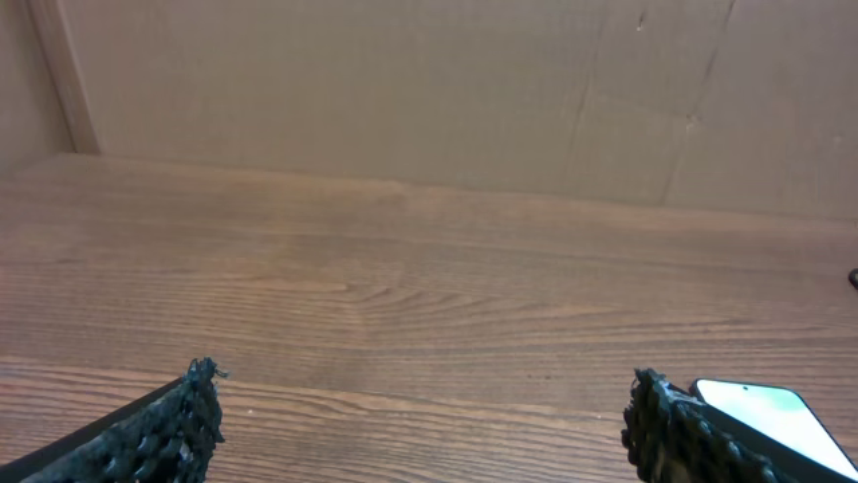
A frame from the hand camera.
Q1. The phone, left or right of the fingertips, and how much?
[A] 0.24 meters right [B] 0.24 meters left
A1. A

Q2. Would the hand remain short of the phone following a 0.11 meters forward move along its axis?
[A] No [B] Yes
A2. B

